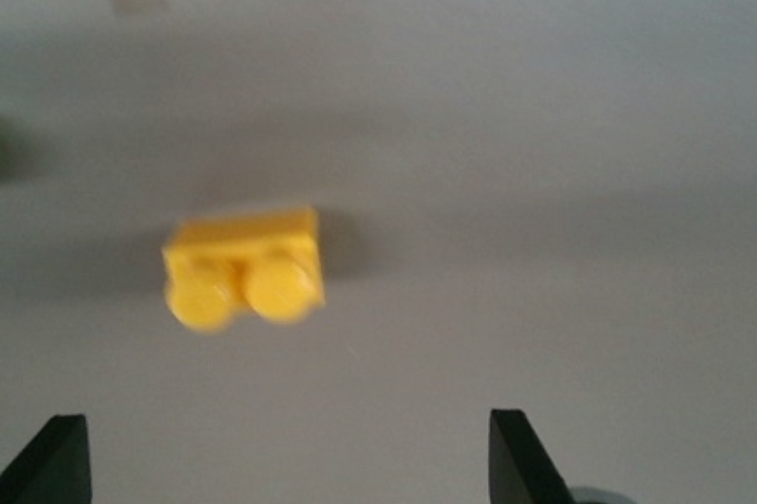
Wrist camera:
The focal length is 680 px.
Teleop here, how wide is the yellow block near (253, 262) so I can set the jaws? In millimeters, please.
63 mm
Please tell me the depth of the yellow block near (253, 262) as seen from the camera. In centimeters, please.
28.3 cm
